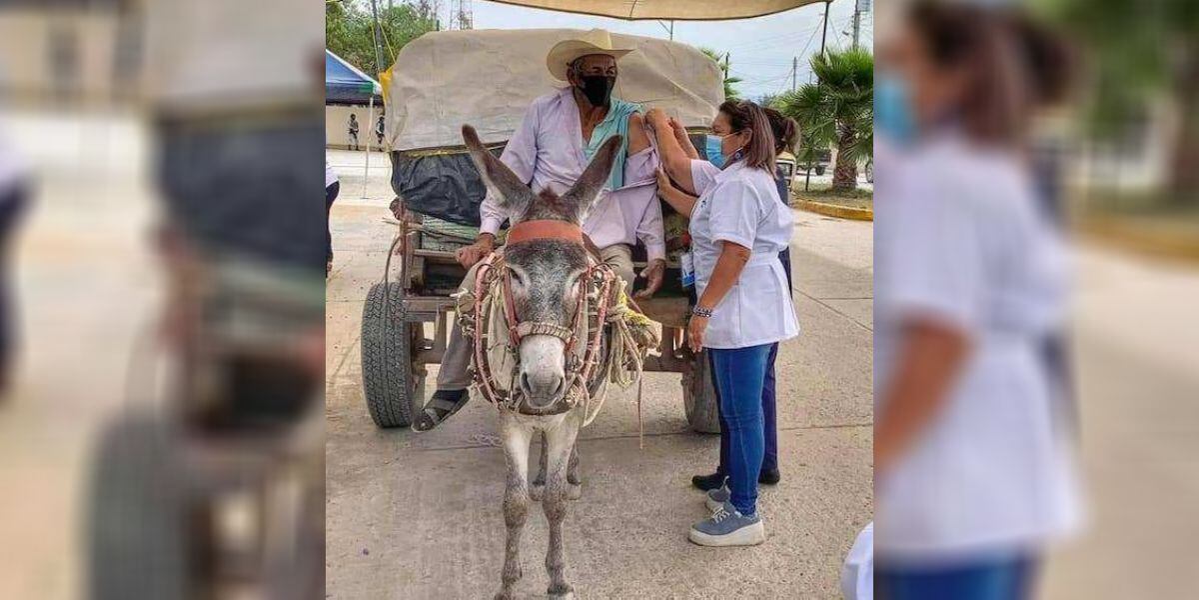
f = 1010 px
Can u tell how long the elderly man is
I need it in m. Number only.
1.63

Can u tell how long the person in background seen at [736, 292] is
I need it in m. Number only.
1.51

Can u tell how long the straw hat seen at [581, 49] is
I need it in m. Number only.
0.34

